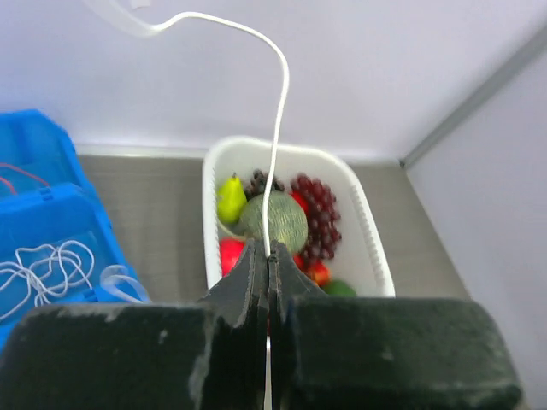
> Can you tell if the spot at pixel (120, 174) is closer to the camera than the spot at pixel (131, 313)? Answer yes or no.
No
> How far into the scene is the spot at pixel (338, 43), counting from the camera? A rough figure will do.
Close to 59 cm.
> Say whether the spot at pixel (172, 257) is located less than 90 cm from the camera that shot this. Answer yes or no.
Yes
> I'd like the distance from the camera to the spot at pixel (401, 282). A rough figure will do.
Around 73 cm.
> How far apart, point to point, are the spot at pixel (338, 43) and the spot at pixel (131, 313)? A rough figure will do.
Somewhere around 64 cm.
> Which is at less depth: the spot at pixel (326, 263) or the spot at pixel (242, 28)?
The spot at pixel (242, 28) is nearer the lens.
> What's the distance between the spot at pixel (401, 282) and the spot at pixel (242, 28)? A rough figure will do.
Approximately 59 cm.
> How far is it from the spot at pixel (172, 257) over to the spot at pixel (120, 174)? A rough figure will do.
Straight line: 19 cm.
